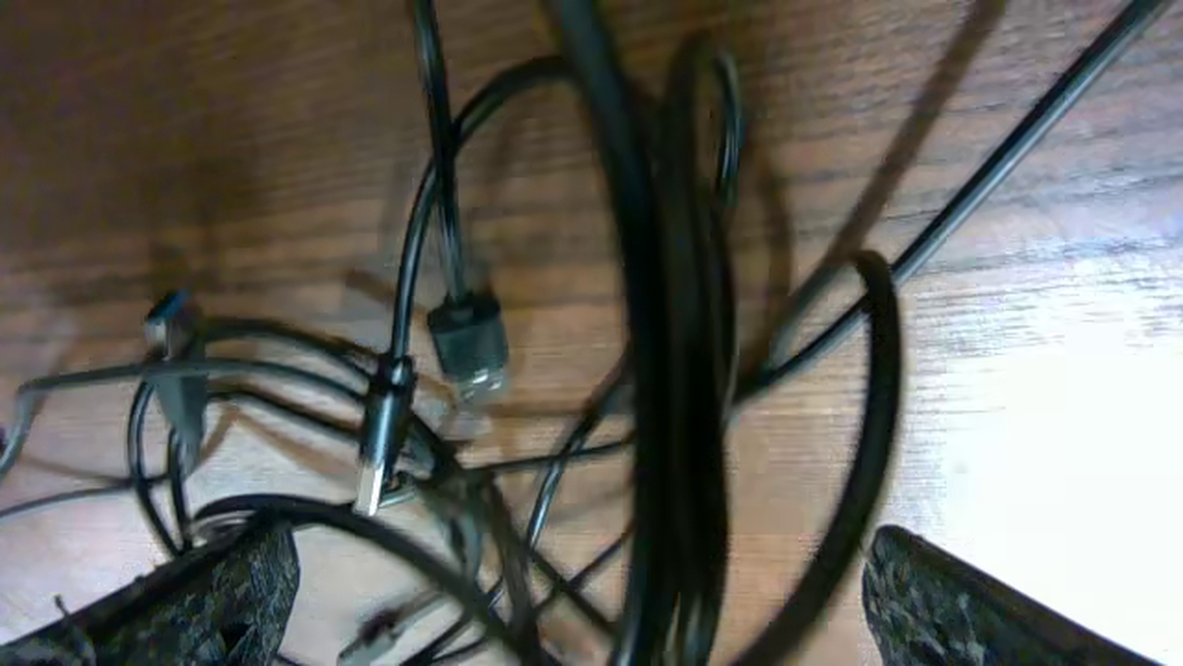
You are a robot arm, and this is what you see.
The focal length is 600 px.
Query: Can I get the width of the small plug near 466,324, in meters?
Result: 0.015 m
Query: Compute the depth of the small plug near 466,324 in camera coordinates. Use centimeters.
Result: 12.7 cm
